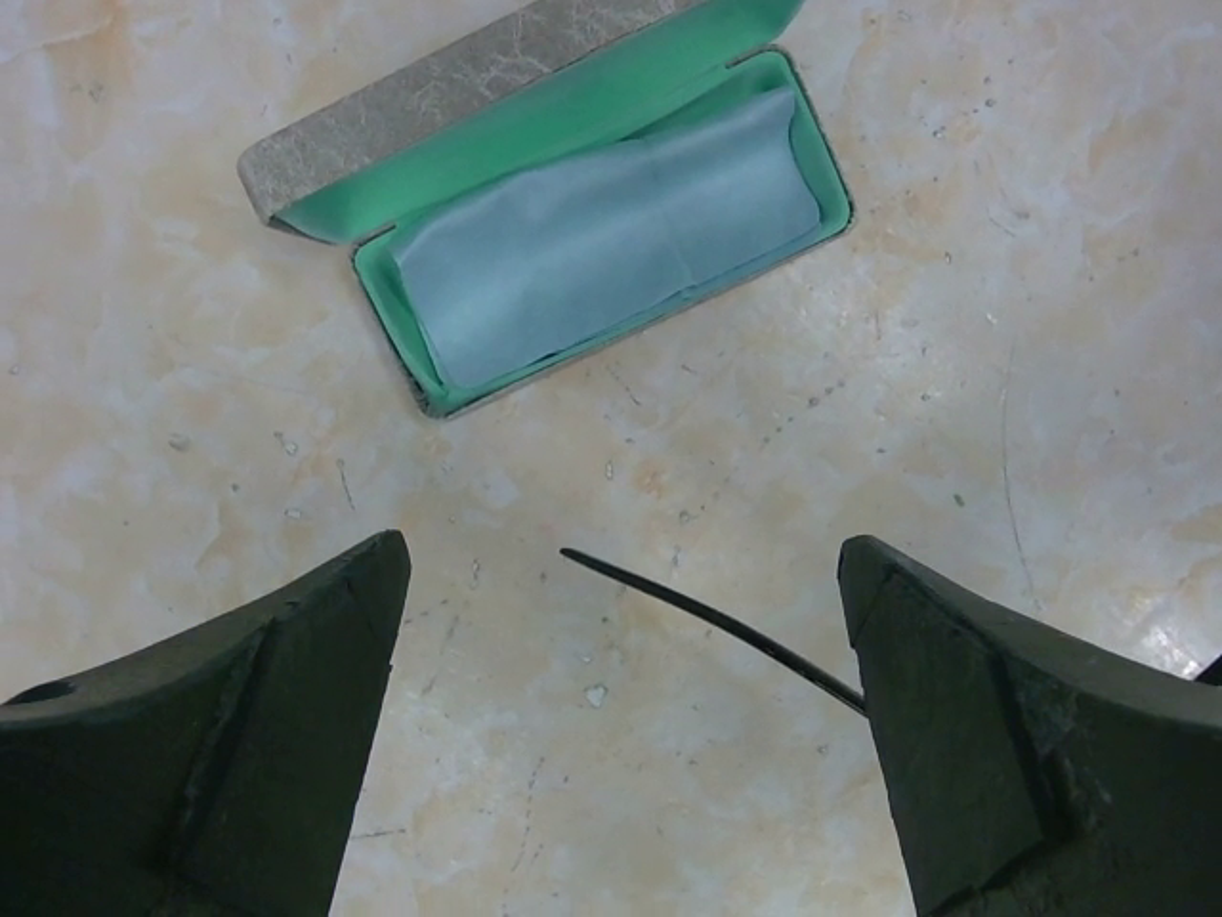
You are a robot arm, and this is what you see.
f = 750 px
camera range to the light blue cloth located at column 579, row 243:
25 centimeters
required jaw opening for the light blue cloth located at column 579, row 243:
5 centimeters
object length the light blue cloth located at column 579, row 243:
14 centimeters
